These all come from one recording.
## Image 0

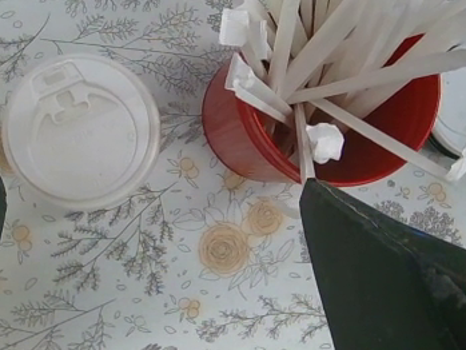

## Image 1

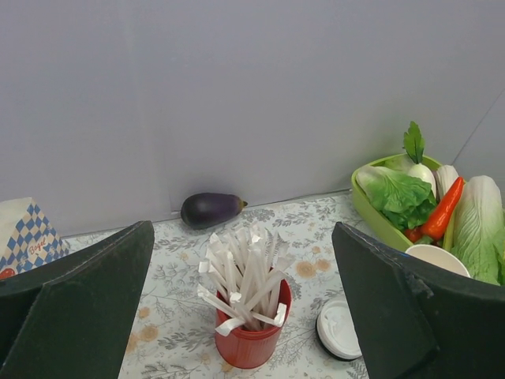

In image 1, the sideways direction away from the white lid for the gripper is left.
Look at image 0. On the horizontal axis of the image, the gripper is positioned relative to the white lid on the right.
